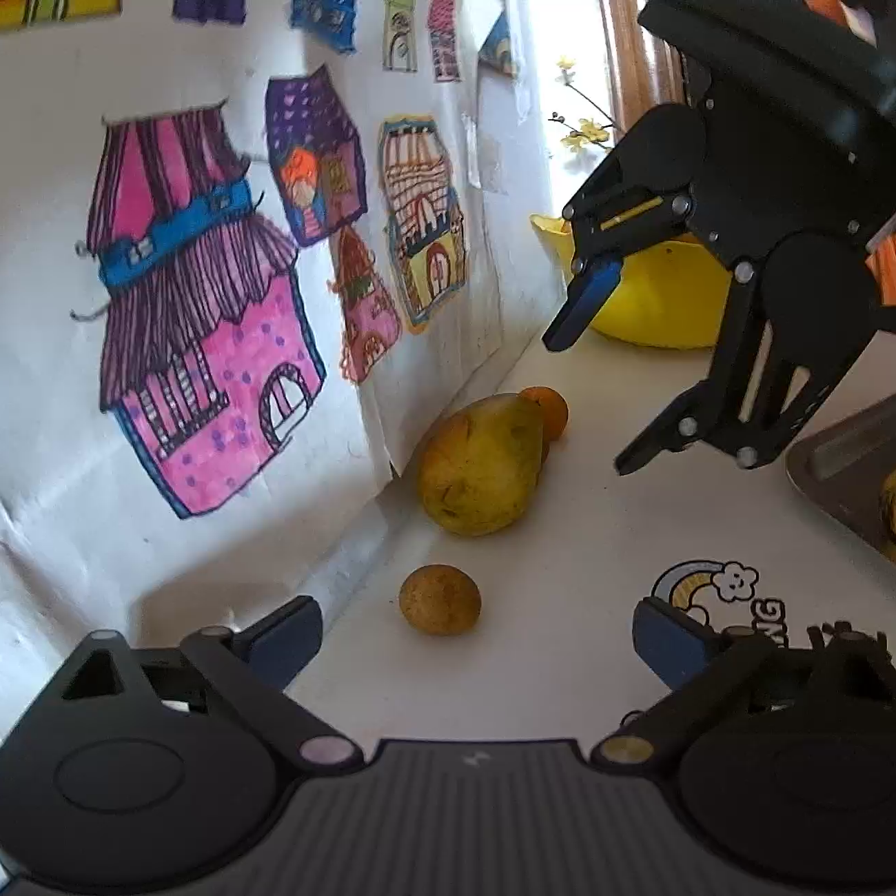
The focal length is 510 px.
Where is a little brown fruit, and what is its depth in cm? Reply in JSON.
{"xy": [440, 598], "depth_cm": 17.6}
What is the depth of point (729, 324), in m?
0.159
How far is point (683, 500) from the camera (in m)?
0.231
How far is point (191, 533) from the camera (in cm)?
12.1
